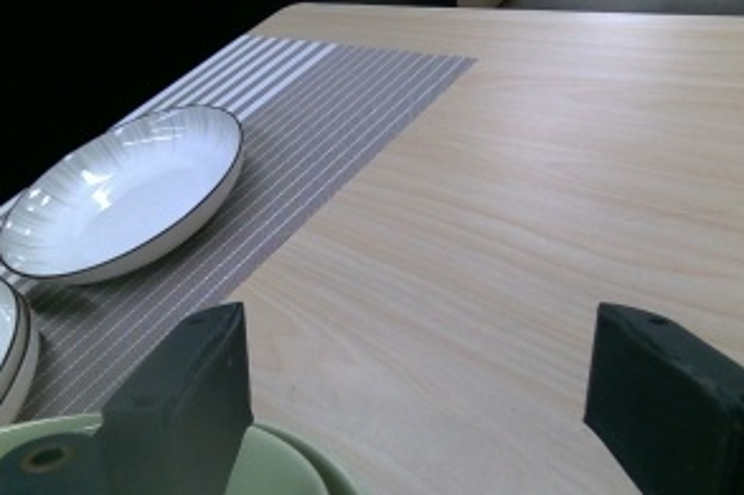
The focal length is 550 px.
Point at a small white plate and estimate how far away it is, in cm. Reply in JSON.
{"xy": [118, 204], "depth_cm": 42.0}
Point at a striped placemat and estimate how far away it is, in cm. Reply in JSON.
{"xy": [323, 97], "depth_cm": 44.4}
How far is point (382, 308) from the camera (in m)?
0.277
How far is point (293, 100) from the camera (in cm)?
45.5
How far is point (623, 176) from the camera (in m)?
0.291
